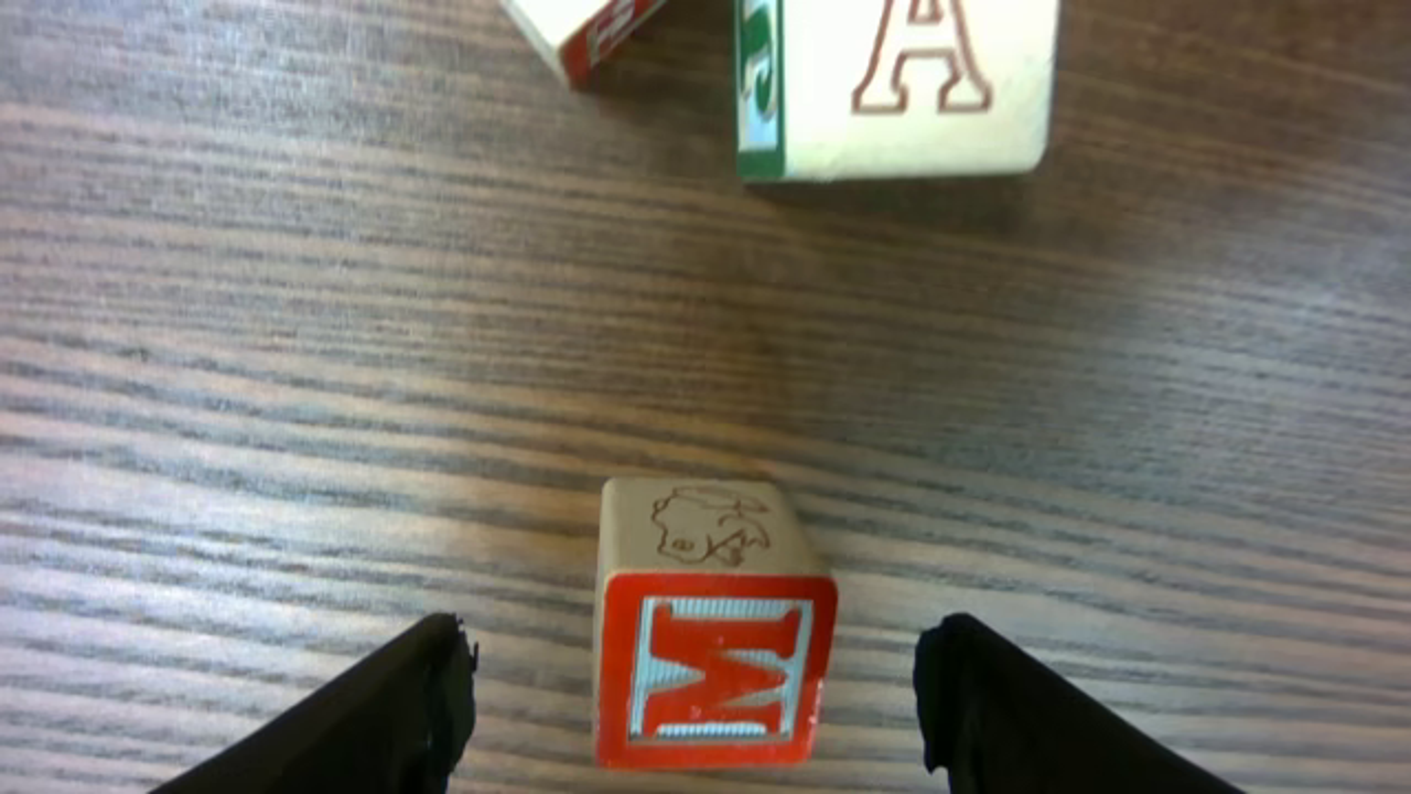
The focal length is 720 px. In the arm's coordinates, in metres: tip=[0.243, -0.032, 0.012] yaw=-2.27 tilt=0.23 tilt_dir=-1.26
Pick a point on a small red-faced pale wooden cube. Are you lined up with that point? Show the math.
Small red-faced pale wooden cube: pixel (717, 594)
Where the gripper would land: (699, 652)
Gap right in the picture ≈ 0.001 m
Gap up in the picture ≈ 0.011 m
Picture right, in the arm's axes = (cos(yaw), sin(yaw)) = (cos(-2.27), sin(-2.27)) = (-0.644, -0.765)
Picture up, in the arm's axes = (-sin(yaw), cos(yaw)) = (0.765, -0.644)
Move = gap right × picture right + gap up × picture up = 0.001 × (-0.644, -0.765) + 0.011 × (0.765, -0.644) = (0.008, -0.008) m
New position = tip + move = (0.243, -0.032) + (0.008, -0.008) = (0.251, -0.040) m
Length of the move = √(0.008² + (-0.008)²) = 0.011 m
Lined up (within 0.02 m)? 0.011 < 0.02, so yes
